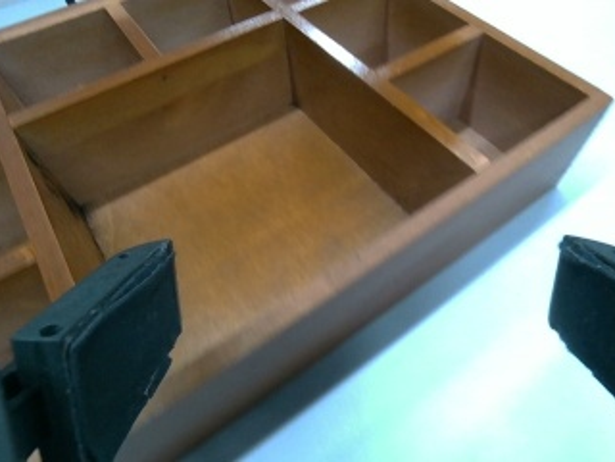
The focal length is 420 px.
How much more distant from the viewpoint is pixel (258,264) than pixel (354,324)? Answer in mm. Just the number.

25

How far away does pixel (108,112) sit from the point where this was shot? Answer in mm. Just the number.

173

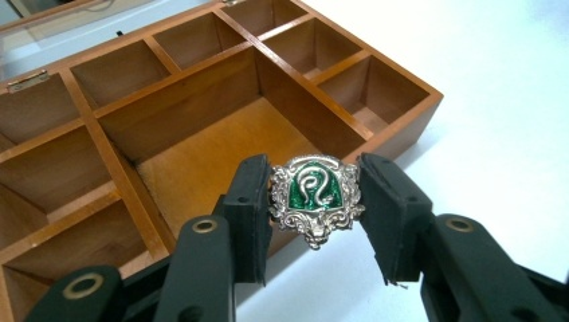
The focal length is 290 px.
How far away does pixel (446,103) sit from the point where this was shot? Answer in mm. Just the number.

257

